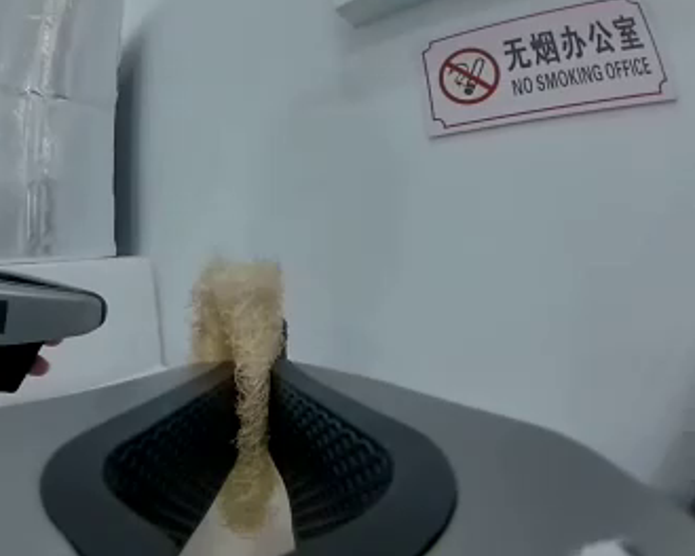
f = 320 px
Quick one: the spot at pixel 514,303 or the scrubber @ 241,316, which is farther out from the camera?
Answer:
spot at pixel 514,303
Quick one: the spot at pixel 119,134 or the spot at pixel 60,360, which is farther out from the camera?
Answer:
spot at pixel 119,134
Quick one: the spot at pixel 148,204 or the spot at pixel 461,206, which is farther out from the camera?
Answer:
spot at pixel 148,204
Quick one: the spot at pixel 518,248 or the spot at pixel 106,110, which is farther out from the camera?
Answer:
spot at pixel 106,110
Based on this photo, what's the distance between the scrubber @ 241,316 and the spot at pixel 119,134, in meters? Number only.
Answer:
0.866
